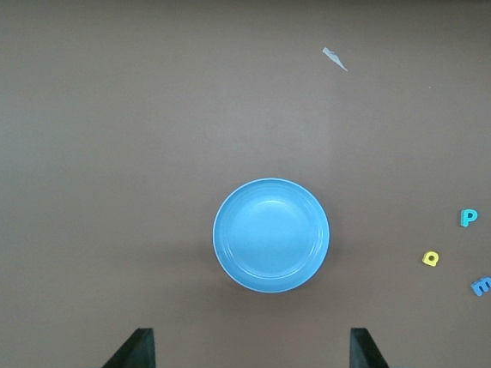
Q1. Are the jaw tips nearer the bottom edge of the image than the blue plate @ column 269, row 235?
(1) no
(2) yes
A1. (2)

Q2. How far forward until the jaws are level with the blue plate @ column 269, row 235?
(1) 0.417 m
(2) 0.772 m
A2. (1)

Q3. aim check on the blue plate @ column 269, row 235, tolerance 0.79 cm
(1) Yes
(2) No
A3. (2)

